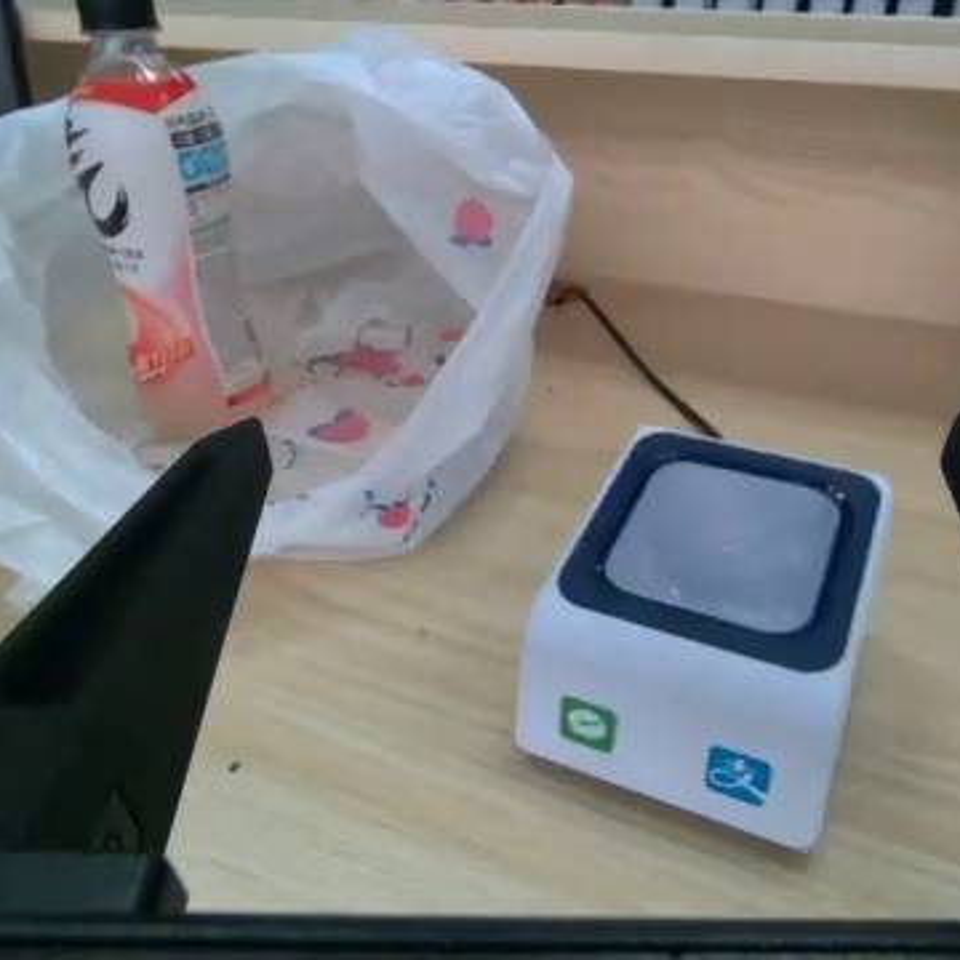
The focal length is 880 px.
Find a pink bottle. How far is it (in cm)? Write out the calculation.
Position in the image: (177, 254)
Edge pixels: (97, 227), (225, 202)
Span in pixels = √((225 - 97)² + (227 - 202)²) = 130 px
Real span ≈ 5.8 cm
Distance from the camera = focal length × real span / span in pixels = 880 × 5.8 / 130 = 39.3 cm
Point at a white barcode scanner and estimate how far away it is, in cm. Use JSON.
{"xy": [713, 641], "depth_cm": 25.6}
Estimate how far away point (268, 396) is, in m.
0.473
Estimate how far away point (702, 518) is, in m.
0.298
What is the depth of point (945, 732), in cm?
30.5
